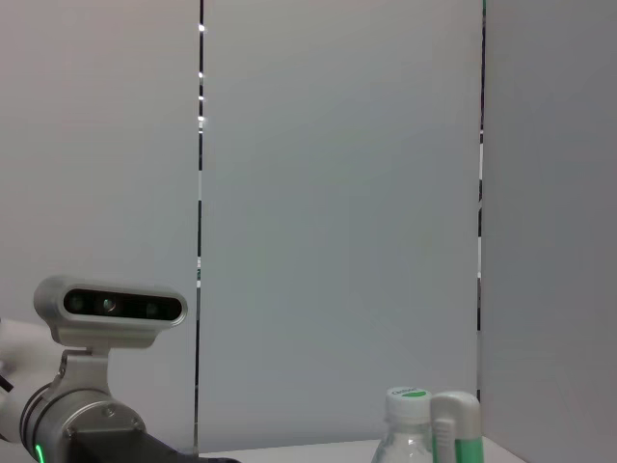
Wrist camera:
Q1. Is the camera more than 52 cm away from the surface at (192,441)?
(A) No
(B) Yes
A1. (B) Yes

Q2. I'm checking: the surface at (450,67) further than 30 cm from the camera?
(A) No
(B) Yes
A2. (B) Yes

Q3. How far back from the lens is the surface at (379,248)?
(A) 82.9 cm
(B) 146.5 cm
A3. (A) 82.9 cm

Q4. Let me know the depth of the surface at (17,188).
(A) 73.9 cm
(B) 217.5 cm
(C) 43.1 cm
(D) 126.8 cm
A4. (A) 73.9 cm

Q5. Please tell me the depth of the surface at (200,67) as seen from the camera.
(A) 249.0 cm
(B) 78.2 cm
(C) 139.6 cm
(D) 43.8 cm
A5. (B) 78.2 cm

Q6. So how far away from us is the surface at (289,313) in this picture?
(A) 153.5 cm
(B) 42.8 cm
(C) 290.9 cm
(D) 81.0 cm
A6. (D) 81.0 cm

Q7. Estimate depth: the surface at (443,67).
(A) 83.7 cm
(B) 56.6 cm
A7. (A) 83.7 cm

